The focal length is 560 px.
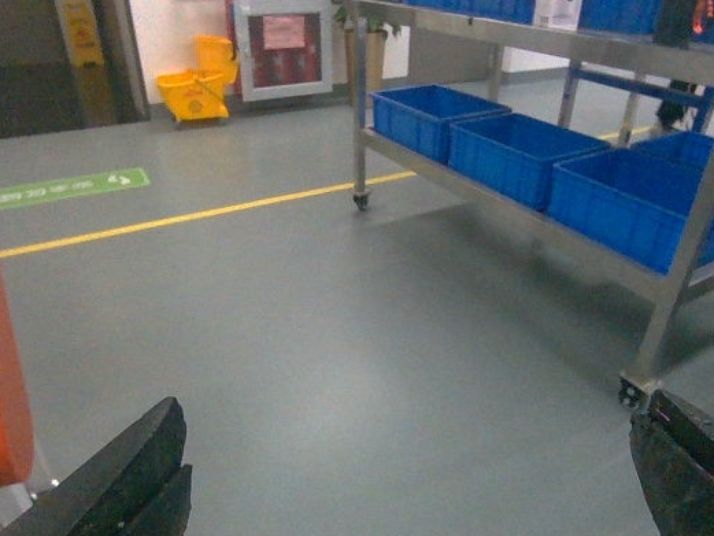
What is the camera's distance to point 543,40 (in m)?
1.465

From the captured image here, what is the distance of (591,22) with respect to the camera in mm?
1533

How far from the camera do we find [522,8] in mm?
1645

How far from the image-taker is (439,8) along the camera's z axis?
1996 millimetres

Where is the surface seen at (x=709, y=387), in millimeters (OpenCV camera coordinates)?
(1020, 346, 1567)

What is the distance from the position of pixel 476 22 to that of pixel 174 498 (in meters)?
1.799

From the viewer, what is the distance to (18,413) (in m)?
0.800

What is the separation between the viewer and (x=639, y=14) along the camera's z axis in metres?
1.406

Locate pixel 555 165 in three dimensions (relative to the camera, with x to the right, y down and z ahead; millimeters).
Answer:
(566, -293, 1570)

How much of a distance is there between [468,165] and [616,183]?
1.573 ft

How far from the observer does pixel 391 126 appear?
7.381 feet

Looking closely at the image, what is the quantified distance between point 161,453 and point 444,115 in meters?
2.451

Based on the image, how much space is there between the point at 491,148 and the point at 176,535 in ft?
5.855

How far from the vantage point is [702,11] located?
1188 millimetres

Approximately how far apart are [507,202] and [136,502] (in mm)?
1750

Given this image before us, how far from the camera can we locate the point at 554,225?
62.51 inches

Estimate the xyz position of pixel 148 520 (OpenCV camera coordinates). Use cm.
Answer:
(-3.4, 4.1, 8.9)
